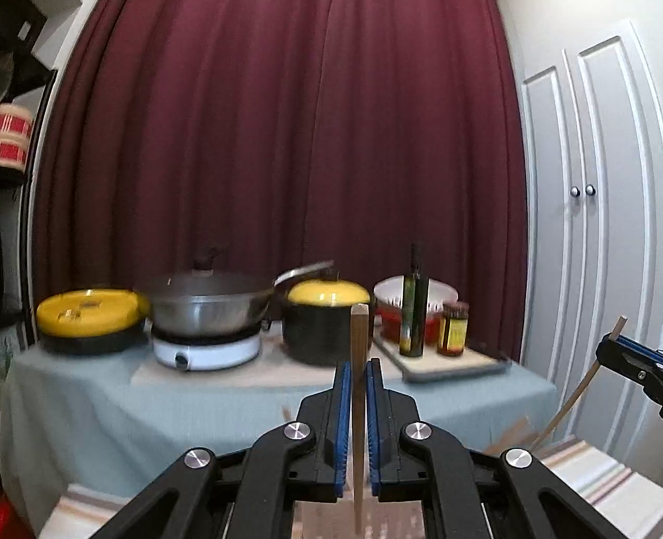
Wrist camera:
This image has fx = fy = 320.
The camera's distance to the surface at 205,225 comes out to 0.980 metres.
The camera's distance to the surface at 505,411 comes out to 0.570 metres.
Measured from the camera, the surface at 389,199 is 1.072 metres away.
